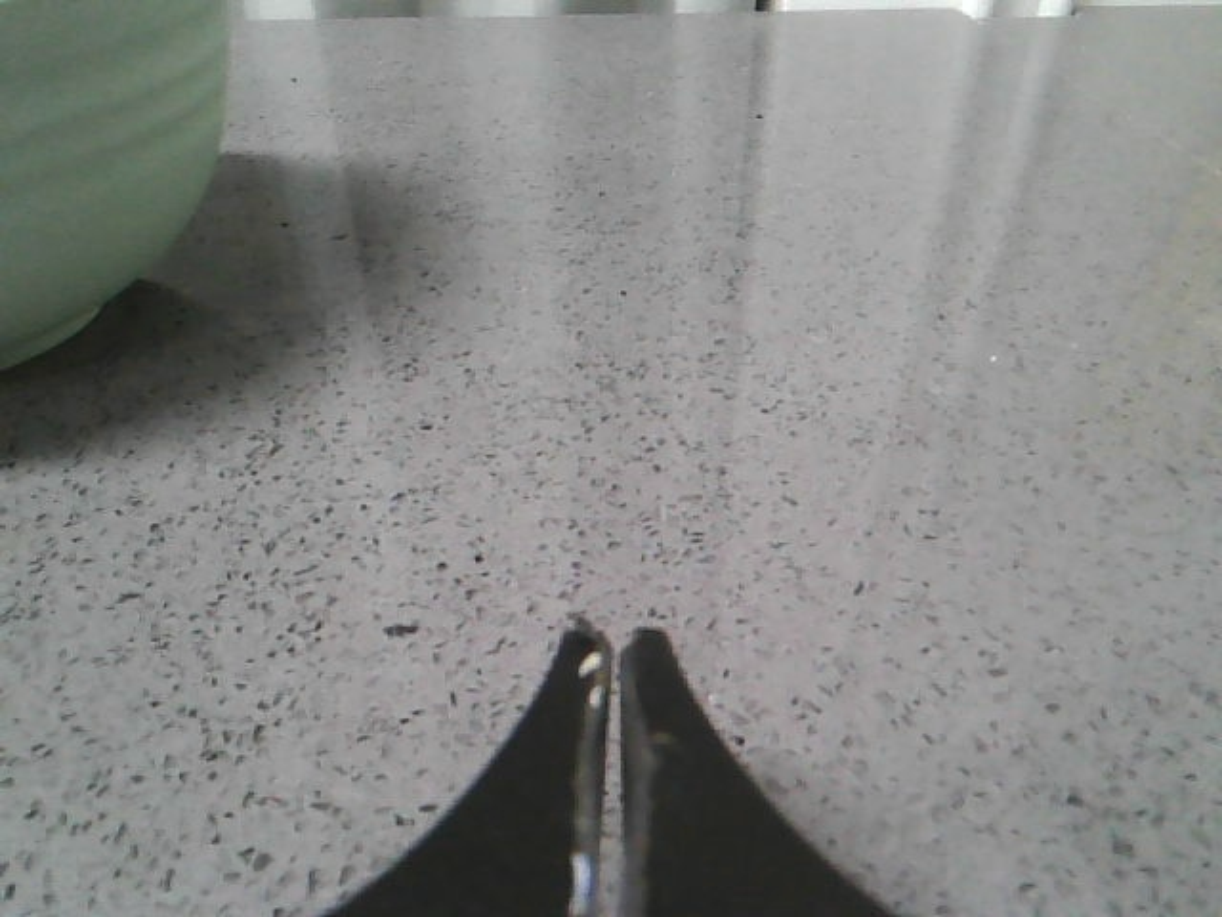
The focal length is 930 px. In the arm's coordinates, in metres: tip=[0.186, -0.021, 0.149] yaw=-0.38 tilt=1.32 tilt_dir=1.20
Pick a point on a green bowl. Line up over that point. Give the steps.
Green bowl: pixel (111, 85)
Where the gripper would land: (634, 864)
Gap right in the picture ≈ -0.103 m
Gap up in the picture ≈ 0.130 m
Picture right, in the arm's axes = (cos(yaw), sin(yaw)) = (cos(-0.38), sin(-0.38)) = (0.929, -0.371)
Picture up, in the arm's axes = (-sin(yaw), cos(yaw)) = (0.371, 0.929)
Move = gap right · picture right + gap up · picture up = -0.103 · (0.929, -0.371) + 0.130 · (0.371, 0.929) = (-0.047, 0.159) m
Target = tip + move = (0.186, -0.021) + (-0.047, 0.159) = (0.139, 0.138) m
Length of the move = √((-0.047)² + 0.159²) = 0.166 m
Lined up already (within 0.02 m)? 0.166 ≥ 0.02, so no
